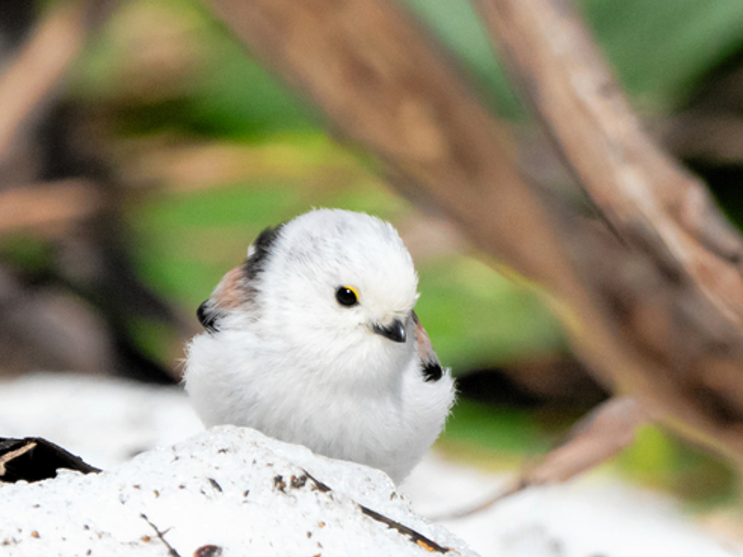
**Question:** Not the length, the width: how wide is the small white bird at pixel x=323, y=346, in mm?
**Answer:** 53

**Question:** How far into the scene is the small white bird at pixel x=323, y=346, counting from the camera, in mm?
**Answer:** 278

